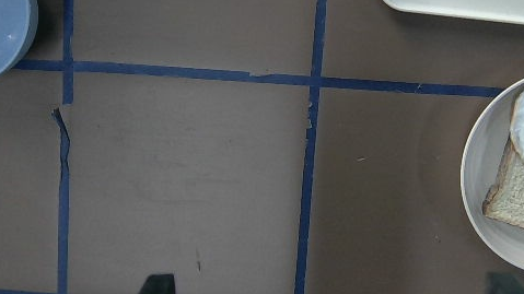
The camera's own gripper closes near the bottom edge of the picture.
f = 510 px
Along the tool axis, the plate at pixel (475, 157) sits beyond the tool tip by 323 mm.
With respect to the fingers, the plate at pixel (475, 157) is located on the right.
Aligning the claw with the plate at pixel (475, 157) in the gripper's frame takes 165 mm right and 30 mm down.
